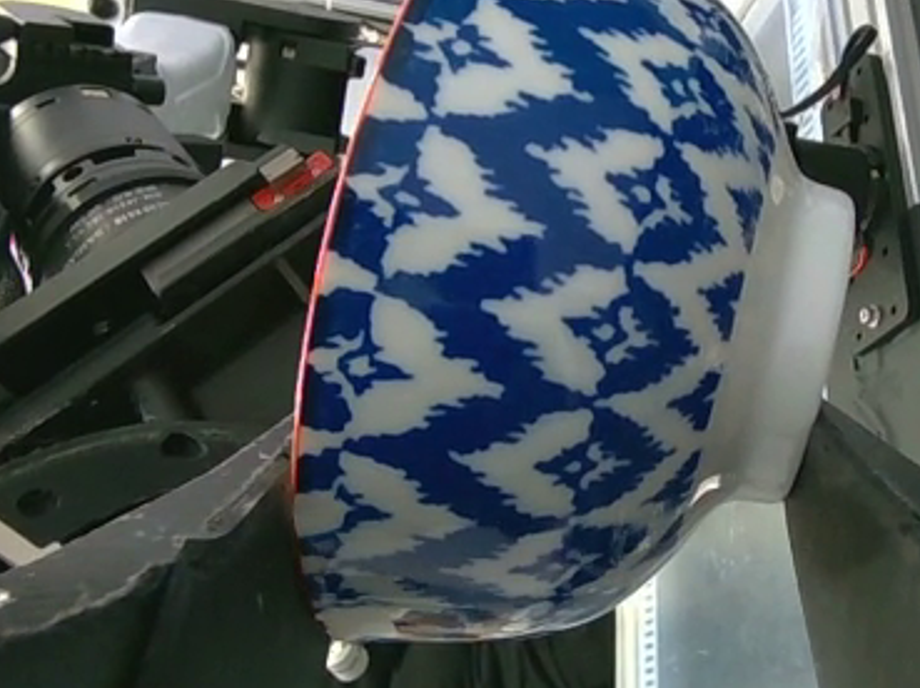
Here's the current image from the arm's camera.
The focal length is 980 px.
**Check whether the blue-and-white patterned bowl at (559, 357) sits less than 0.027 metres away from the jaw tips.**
no

